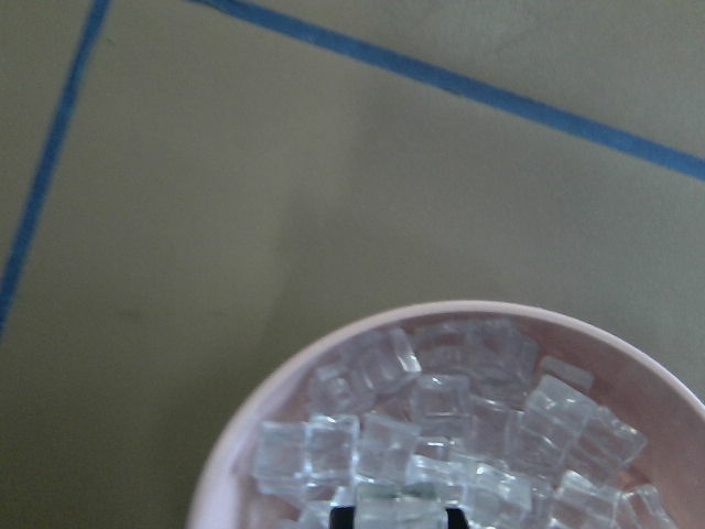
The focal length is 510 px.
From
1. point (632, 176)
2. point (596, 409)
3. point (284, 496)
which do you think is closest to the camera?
point (596, 409)

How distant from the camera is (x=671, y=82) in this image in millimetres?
260

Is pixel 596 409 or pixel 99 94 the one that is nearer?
pixel 596 409

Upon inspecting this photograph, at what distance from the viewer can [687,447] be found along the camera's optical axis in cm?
18.4

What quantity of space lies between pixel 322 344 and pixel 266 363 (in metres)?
0.112

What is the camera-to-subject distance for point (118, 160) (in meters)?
0.276

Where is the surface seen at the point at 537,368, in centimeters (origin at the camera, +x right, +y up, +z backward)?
(7.3, -4.2, -20.3)

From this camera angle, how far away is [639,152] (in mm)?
262

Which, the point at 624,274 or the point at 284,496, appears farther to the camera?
the point at 624,274

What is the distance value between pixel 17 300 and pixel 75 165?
3.20 inches

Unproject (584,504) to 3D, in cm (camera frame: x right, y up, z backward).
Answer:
(9.3, -9.8, -20.5)

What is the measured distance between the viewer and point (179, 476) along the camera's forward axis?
277 millimetres

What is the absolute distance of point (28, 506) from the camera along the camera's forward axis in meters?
0.283

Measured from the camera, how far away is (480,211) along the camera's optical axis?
267mm

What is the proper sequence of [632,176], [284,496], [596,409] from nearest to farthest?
[596,409] < [284,496] < [632,176]

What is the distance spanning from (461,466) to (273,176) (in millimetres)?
168

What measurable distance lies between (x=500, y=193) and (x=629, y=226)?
0.068 m

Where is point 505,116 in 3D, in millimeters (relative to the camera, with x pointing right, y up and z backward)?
(79, 76, -265)

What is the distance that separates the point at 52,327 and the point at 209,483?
162 millimetres

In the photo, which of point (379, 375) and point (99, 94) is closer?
point (379, 375)

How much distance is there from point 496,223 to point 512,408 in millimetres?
100

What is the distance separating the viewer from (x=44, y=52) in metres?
0.277

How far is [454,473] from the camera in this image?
20.8cm
